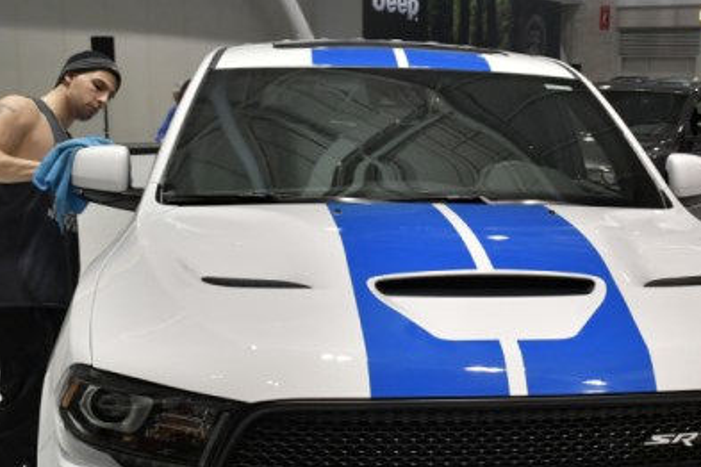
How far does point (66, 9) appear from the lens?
1914cm

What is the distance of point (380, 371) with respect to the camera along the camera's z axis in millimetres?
1774

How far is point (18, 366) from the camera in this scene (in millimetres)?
3246

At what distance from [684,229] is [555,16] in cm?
2832

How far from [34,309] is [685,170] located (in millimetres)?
1925

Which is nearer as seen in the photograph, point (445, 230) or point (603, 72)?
point (445, 230)

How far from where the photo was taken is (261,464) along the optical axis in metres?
1.76

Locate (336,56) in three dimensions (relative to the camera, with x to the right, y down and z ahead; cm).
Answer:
(-4, -53, 333)

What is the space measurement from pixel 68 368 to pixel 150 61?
19.5 meters

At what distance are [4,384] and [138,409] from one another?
5.19ft

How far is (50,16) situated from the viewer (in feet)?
62.1

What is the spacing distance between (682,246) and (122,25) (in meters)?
18.8

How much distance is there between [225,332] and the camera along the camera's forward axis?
6.21 feet

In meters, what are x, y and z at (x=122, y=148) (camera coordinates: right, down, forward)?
(-0.58, -0.21, 2.88)

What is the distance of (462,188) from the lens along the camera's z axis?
2.86m

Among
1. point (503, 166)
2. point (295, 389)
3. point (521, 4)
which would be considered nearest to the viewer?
point (295, 389)

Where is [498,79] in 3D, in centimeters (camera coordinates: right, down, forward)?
(45, -47, 331)

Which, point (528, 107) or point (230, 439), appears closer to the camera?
point (230, 439)

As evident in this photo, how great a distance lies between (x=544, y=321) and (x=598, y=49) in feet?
96.8

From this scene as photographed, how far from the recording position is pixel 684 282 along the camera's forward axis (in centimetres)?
217

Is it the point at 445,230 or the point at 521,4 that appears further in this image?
the point at 521,4

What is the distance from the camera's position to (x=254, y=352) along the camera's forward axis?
72.1 inches

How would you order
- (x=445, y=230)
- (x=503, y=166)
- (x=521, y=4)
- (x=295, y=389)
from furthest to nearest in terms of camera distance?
(x=521, y=4) → (x=503, y=166) → (x=445, y=230) → (x=295, y=389)
